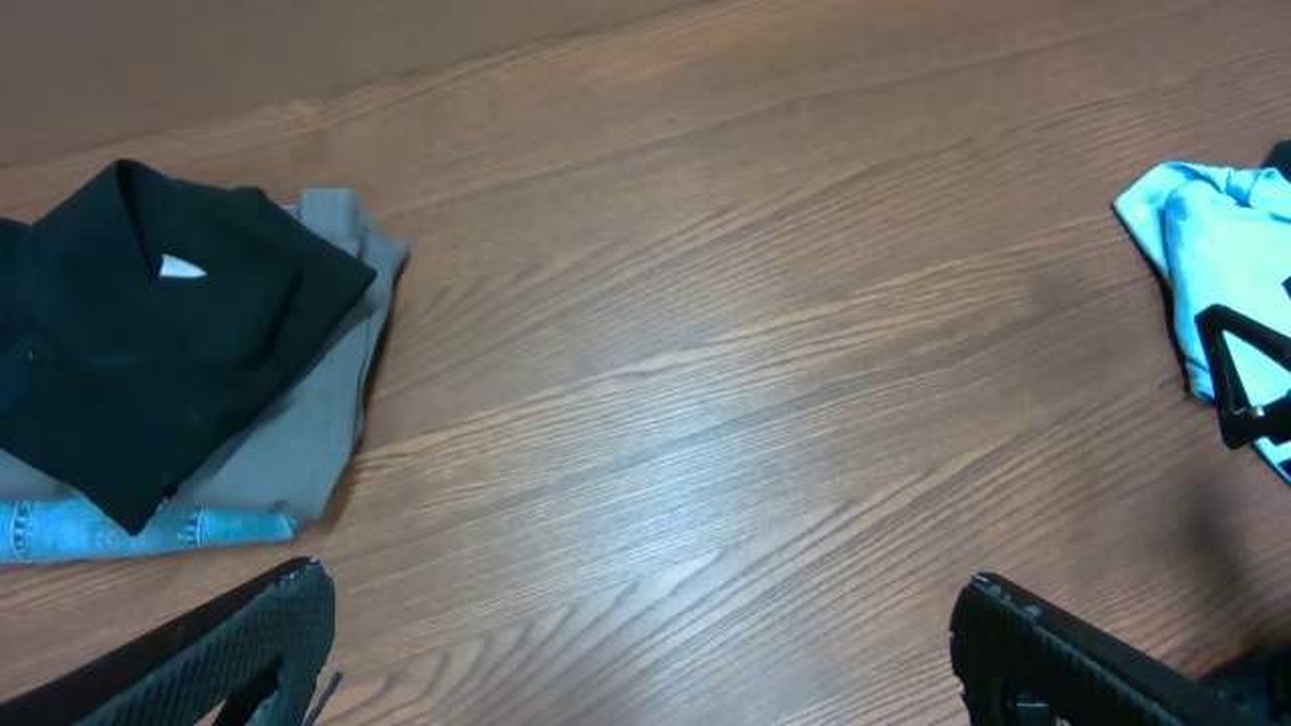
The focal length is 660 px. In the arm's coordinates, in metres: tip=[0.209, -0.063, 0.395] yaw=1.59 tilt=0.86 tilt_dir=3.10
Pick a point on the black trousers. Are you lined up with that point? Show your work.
Black trousers: pixel (162, 343)
Going straight down, the gripper lands at: (608, 630)
Offset right in the image ≈ -0.282 m
Offset up in the image ≈ 0.160 m
Image right, in the arm's axes = (cos(yaw), sin(yaw)) = (cos(1.59), sin(1.59)) = (-0.019, 1.000)
Image up, in the arm's axes = (-sin(yaw), cos(yaw)) = (-1.000, -0.019)
Move = offset right * image right + offset up * image up = -0.282 * (-0.019, 1.000) + 0.160 * (-1.000, -0.019) = (-0.155, -0.285) m
New position = tip + move = (0.209, -0.063) + (-0.155, -0.285) = (0.054, -0.348) m
Length of the move = sqrt((-0.155)^2 + (-0.285)^2) = 0.324 m
Lined up (within 0.02 m)? 0.324 >= 0.02, so no
